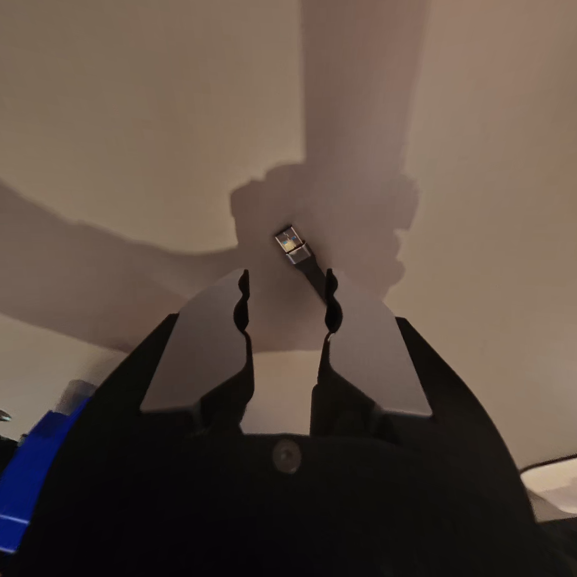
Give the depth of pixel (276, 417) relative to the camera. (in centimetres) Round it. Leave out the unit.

27

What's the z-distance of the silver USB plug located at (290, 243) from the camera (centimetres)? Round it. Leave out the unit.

15

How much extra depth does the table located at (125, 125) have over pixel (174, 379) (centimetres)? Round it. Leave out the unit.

6

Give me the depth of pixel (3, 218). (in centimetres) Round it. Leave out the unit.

16

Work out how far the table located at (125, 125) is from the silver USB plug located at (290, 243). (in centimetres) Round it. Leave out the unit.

11

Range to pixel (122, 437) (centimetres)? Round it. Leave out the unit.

5

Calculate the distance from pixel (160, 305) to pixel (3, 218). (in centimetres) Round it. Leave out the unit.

11

